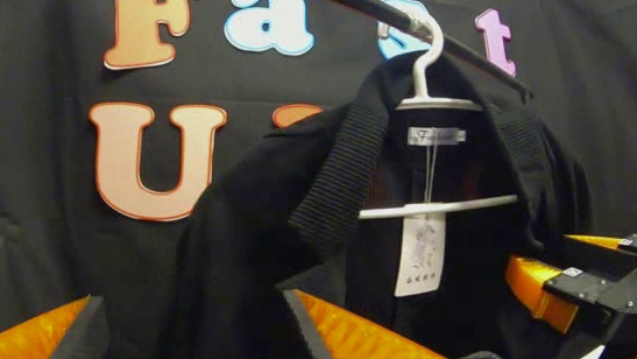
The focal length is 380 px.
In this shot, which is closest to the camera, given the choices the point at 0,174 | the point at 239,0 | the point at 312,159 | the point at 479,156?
the point at 312,159

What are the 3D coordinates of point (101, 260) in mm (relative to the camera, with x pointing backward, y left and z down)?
(-834, 540, 261)

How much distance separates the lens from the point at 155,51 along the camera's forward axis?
2.627 feet

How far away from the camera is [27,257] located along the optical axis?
73.2 centimetres

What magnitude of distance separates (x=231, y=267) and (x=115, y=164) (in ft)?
2.255

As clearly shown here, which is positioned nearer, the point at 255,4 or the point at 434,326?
the point at 434,326

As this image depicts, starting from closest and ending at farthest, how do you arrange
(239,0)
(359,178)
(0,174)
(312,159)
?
(359,178) → (312,159) → (0,174) → (239,0)

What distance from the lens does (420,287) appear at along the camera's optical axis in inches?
12.81

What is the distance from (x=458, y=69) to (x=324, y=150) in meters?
0.151

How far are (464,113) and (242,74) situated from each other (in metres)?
0.688

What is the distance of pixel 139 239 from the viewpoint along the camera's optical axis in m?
0.847

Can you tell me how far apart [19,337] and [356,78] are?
96.8cm

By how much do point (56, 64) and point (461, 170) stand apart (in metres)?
0.963

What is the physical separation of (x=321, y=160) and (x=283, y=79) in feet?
2.255

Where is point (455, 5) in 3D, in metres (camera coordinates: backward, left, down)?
(-1.078, -0.512, -0.612)

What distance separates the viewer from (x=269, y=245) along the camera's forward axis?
0.883 feet

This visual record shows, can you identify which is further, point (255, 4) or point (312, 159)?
point (255, 4)

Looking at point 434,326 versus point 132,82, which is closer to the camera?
point 434,326

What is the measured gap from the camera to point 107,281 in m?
0.845

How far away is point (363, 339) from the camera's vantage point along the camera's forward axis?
115mm

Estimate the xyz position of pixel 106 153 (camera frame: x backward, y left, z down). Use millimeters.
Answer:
(-788, 504, -63)

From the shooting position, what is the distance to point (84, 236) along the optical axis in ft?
2.682

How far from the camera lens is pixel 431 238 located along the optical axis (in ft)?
1.062
